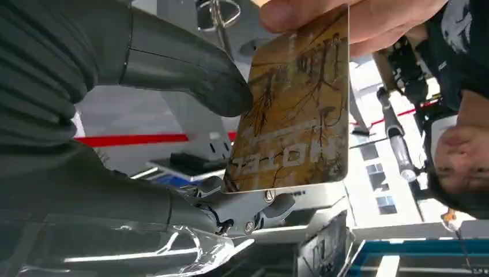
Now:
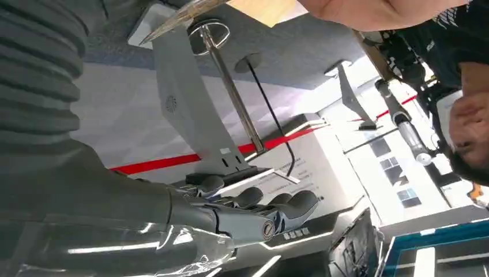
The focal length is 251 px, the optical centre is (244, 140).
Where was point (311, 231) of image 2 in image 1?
[287, 222]
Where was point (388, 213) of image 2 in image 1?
[364, 215]
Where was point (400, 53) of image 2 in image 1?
[407, 67]
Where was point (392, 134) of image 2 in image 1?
[383, 142]
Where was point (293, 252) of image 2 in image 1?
[266, 239]
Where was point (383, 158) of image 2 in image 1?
[370, 163]
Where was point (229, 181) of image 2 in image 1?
[214, 167]
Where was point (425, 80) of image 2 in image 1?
[427, 98]
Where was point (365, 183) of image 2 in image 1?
[348, 184]
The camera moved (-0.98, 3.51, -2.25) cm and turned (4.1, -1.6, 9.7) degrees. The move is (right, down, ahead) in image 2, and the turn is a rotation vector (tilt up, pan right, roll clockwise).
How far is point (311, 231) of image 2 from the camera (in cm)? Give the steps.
Same point in image 1: (287, 222)
Lens distortion: small
Without the rotation = (287, 222) rotated by (-4.1, 1.6, -9.7) degrees = (311, 233)
Shift in y = 233 - 231 = 2 px, too small to triangulate
Estimated depth: about 551.6 cm
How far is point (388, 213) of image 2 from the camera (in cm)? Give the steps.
Same point in image 1: (364, 215)
Lens distortion: small
Without the rotation = (364, 215) rotated by (-4.1, 1.6, -9.7) degrees = (388, 213)
Shift in x = 388 - 388 = 0 px, too small to triangulate
Estimated depth: about 540.8 cm
